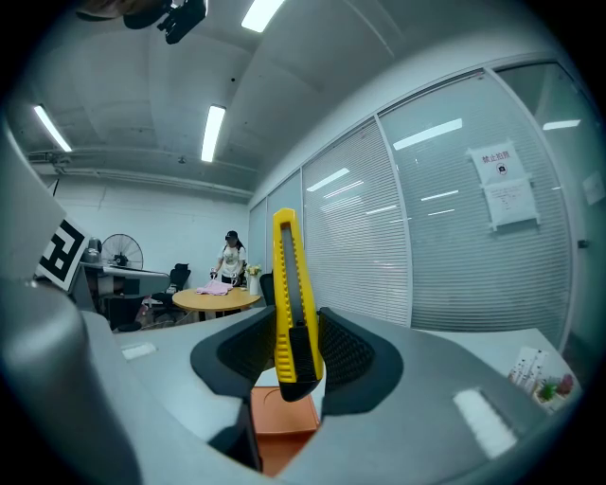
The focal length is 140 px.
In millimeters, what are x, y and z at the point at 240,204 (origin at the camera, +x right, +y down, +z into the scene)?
(-1540, -899, 3465)

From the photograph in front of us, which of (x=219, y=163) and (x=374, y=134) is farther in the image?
(x=219, y=163)

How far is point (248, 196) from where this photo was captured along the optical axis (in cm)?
329.0

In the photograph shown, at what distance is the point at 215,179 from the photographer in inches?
122.02

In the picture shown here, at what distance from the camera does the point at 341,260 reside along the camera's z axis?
1.21 meters

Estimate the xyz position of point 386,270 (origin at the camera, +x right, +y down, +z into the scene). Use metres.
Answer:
(0.588, 0.215, 0.885)

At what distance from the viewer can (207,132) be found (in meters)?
1.45

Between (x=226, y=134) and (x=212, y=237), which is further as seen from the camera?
(x=212, y=237)

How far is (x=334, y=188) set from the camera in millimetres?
1317

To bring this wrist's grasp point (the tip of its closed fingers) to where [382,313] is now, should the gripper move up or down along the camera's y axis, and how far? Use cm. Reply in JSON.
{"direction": "down", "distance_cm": 47.0}

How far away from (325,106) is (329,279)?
2103mm

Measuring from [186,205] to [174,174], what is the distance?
2.932 feet

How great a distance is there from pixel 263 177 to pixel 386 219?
2634 mm

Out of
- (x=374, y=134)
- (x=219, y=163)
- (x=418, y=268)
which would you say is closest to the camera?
(x=418, y=268)

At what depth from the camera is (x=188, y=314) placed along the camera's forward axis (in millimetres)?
2122

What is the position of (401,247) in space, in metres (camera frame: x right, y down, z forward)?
(0.651, 0.056, 0.822)

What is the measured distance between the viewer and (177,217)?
8.447 ft

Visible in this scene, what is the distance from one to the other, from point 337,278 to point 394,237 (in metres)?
0.59

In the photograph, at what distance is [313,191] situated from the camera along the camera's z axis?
155.6 centimetres

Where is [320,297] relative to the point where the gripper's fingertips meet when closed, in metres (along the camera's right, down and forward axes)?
(0.201, 0.532, 1.250)

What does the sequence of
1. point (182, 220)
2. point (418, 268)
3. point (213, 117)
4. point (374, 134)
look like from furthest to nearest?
point (182, 220)
point (213, 117)
point (374, 134)
point (418, 268)

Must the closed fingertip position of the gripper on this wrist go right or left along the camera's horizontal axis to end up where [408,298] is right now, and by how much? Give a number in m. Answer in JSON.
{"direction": "right", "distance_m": 0.684}

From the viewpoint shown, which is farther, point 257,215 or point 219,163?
point 257,215

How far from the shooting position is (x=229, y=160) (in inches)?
120.32

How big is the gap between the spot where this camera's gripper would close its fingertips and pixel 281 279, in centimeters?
2.3

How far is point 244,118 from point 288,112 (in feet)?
2.60

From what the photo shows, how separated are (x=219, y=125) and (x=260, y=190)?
5.144ft
